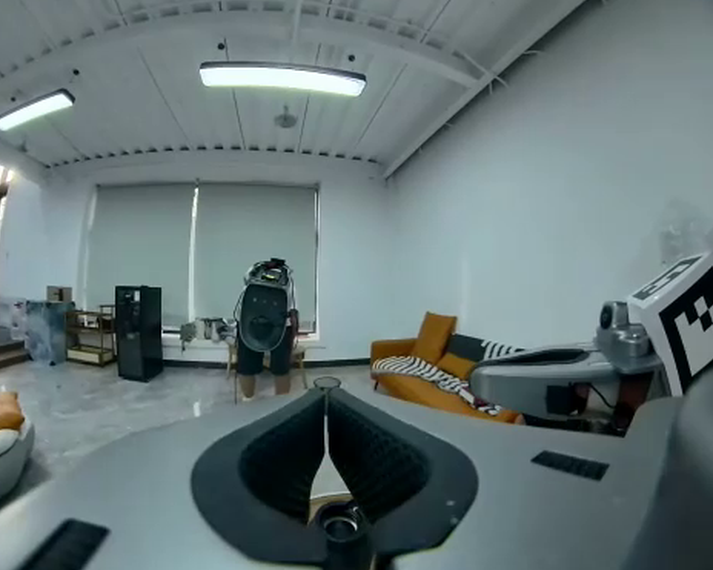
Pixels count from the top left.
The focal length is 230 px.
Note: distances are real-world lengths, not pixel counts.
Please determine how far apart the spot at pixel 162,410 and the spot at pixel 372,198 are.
~3.63m
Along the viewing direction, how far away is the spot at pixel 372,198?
~3.41m
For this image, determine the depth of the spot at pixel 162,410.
~1.42m
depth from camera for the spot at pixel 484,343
~1.83m
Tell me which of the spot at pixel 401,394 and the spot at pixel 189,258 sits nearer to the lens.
The spot at pixel 401,394
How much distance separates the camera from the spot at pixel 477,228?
~1.97m
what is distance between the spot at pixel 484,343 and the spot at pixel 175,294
~3.62m
